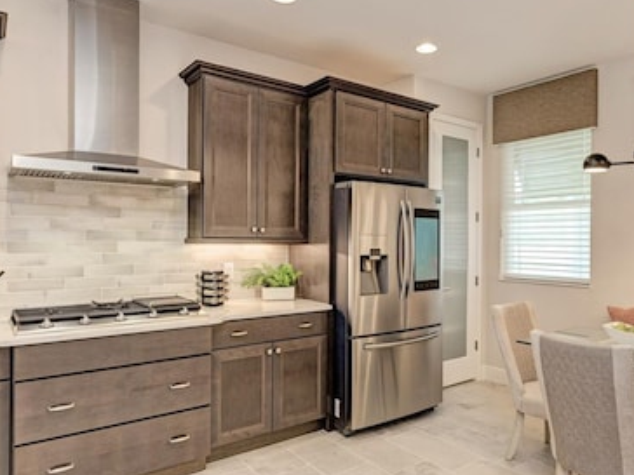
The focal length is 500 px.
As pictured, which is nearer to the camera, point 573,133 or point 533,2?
point 533,2

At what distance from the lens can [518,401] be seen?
2.97 meters

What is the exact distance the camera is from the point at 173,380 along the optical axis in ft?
9.82

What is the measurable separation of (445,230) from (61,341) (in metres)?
3.28

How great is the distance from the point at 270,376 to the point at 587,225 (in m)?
2.93

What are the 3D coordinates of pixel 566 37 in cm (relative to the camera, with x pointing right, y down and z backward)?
(186, -149, -348)

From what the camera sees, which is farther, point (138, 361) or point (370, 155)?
point (370, 155)

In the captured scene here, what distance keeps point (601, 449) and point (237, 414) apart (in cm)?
214

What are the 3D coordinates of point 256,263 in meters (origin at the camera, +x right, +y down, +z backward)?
(-0.46, 0.21, -4.05)

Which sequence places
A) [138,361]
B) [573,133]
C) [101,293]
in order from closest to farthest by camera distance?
[138,361] < [101,293] < [573,133]

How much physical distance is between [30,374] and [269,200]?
1.82 metres

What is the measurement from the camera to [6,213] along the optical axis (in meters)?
3.14

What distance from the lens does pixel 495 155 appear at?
4.85 metres

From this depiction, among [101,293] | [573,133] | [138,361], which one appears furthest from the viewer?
[573,133]

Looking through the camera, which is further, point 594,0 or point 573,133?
point 573,133

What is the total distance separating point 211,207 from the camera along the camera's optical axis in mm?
3531

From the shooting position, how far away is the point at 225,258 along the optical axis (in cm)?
393

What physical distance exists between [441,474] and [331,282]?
1476 mm

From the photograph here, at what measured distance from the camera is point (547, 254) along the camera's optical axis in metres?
4.39

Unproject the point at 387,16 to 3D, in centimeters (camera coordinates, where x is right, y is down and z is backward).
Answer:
(49, -150, -332)

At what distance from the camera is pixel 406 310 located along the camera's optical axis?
12.3ft

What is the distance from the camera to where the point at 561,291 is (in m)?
4.24

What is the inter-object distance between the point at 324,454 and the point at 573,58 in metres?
3.61
